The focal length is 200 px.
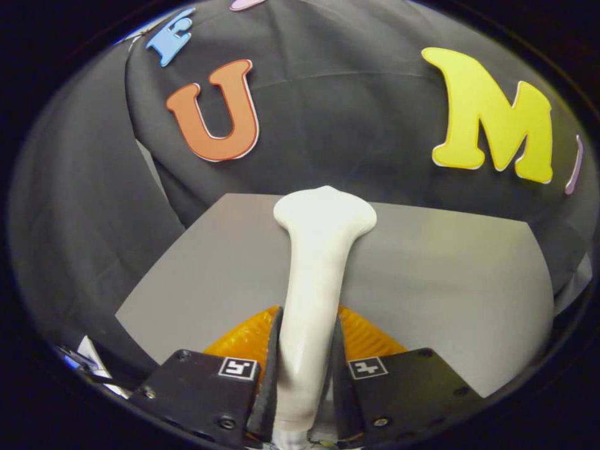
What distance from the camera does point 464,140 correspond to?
233 millimetres

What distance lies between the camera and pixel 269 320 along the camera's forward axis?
0.359ft

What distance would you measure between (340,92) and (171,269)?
398 millimetres

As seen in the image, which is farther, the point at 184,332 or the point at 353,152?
the point at 353,152

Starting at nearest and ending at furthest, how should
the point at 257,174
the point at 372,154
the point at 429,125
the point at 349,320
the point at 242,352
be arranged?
the point at 242,352
the point at 349,320
the point at 429,125
the point at 372,154
the point at 257,174

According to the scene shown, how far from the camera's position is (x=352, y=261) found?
0.514 feet

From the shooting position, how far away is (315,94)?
295 mm

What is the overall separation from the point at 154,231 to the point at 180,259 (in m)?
0.589

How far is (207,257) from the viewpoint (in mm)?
180

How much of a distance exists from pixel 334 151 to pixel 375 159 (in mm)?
84

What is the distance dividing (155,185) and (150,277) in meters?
0.594

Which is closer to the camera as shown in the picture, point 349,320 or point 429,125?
point 349,320

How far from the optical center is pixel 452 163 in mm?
278

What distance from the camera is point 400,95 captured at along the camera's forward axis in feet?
0.789

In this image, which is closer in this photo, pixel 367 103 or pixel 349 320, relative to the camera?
pixel 349 320

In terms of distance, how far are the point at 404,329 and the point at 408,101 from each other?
0.373 meters

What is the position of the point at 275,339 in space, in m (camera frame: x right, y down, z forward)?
(-0.014, 0.071, 0.091)

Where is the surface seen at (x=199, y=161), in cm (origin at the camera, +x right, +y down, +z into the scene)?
(-29.1, -20.9, 49.9)

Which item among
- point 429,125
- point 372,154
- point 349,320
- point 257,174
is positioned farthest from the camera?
point 257,174

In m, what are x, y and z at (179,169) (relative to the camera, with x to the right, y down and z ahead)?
(-0.382, -0.202, 0.527)

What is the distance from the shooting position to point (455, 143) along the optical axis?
0.814 ft

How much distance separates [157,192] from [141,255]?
0.273 metres

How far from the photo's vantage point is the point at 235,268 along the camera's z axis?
0.166 m
